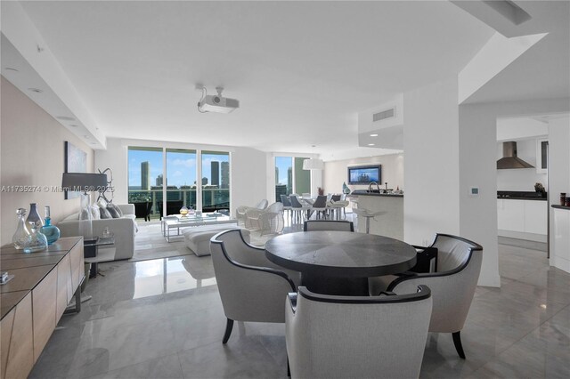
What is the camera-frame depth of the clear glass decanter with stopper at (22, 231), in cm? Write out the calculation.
Edge pixels: (25, 208), (18, 250)
True size across the line of sight: about 33.6 cm
Size in the image = sqrt((25 - 18)^2 + (250 - 208)^2) = 43 px
Focal length: about 270 px
Distance from the camera = focal length * true size / size in the image = 270 * 33.6 / 43 = 211.0 cm
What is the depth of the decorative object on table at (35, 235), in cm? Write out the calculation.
Edge pixels: (34, 221), (34, 252)
True size across the line of sight: about 25.0 cm
Size in the image = 252 - 221 = 31 px
Distance from the camera = focal length * true size / size in the image = 270 * 25.0 / 31 = 217.7 cm
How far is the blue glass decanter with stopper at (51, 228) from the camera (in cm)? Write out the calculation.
Edge pixels: (45, 207), (59, 238)
True size across the line of sight: about 32.1 cm
Size in the image = sqrt((59 - 45)^2 + (238 - 207)^2) = 34 px
Distance from the camera = focal length * true size / size in the image = 270 * 32.1 / 34 = 254.9 cm
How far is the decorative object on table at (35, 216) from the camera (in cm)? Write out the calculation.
Edge pixels: (30, 203), (41, 228)
True size across the line of sight: about 23.6 cm
Size in the image = sqrt((41 - 30)^2 + (228 - 203)^2) = 27 px
Distance from the camera = focal length * true size / size in the image = 270 * 23.6 / 27 = 236.0 cm
